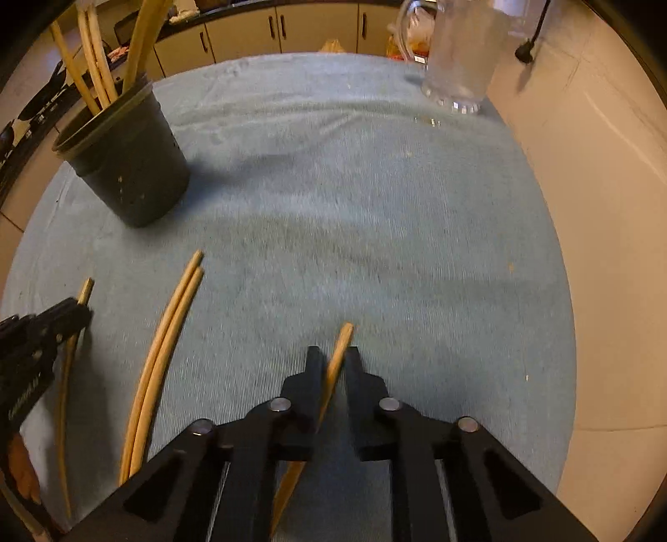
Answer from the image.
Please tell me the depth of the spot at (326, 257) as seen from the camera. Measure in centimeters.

Roughly 14 centimeters.

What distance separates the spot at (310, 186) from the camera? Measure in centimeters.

Roughly 16 centimeters.

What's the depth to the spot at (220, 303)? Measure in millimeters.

Roughly 135 millimeters.

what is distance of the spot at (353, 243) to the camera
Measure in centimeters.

Roughly 15 centimeters.

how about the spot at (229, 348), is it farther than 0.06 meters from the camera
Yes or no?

Yes.

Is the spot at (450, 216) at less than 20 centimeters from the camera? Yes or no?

Yes.

